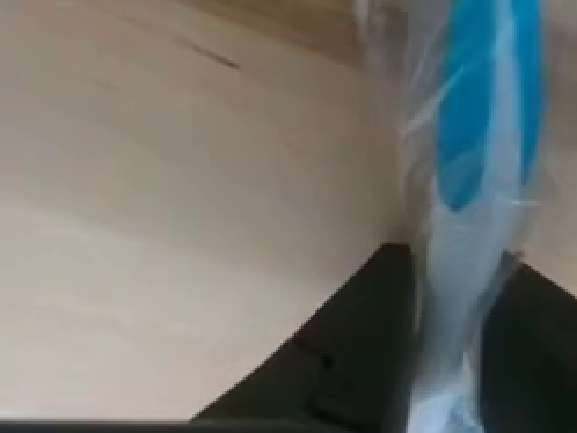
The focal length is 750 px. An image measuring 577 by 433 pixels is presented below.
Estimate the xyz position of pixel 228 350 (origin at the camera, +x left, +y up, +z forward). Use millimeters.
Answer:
(9, -21, 122)

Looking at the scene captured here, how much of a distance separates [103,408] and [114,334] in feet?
0.059

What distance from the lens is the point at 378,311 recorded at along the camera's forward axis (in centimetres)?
8.2

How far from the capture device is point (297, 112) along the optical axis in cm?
9.4

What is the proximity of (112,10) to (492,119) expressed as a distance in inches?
1.81

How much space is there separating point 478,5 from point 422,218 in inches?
1.19

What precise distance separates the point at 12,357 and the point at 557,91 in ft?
0.303

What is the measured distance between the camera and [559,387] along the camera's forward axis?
0.220ft

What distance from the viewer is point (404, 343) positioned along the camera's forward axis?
0.259 ft

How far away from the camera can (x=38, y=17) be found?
9.0cm

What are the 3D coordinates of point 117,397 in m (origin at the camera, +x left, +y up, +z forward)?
(0.027, -0.029, 0.130)

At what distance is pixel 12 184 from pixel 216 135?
0.029 metres

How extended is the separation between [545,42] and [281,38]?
3.1cm

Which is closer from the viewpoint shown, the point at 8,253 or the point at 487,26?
the point at 487,26

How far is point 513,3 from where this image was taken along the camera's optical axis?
0.258 feet

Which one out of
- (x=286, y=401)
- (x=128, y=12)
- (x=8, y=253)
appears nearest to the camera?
(x=286, y=401)

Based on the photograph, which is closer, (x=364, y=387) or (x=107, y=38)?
(x=364, y=387)

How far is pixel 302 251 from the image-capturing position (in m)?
0.108

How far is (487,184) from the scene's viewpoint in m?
0.091

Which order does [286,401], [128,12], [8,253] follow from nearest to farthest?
[286,401]
[128,12]
[8,253]

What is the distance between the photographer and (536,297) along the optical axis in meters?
0.083

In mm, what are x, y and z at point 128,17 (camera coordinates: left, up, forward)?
(18, 23, 89)
